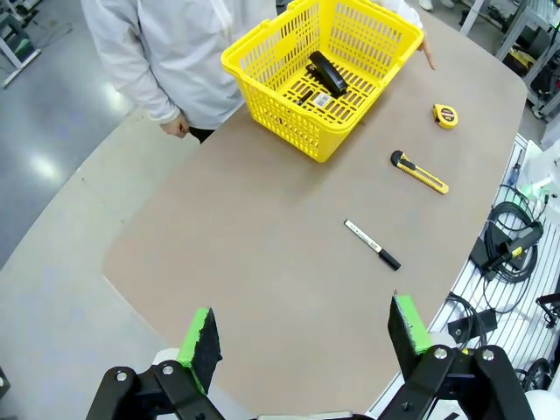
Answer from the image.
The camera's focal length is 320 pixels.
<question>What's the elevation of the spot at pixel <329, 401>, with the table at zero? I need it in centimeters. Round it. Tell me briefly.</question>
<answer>Its height is 0 cm.</answer>
